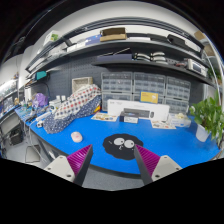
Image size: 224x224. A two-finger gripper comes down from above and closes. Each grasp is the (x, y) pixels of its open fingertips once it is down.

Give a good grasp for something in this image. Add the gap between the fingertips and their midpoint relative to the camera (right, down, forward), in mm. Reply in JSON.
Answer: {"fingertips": [[70, 139], [82, 136]], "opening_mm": 76, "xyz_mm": [-205, 152, 462]}

